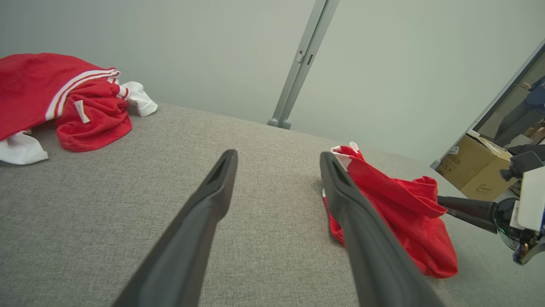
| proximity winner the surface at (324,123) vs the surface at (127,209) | the surface at (127,209) |
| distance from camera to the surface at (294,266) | 0.217 m |
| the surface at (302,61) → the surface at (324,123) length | 0.301 m |
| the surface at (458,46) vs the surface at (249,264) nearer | the surface at (249,264) |
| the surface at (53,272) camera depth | 0.143 m |
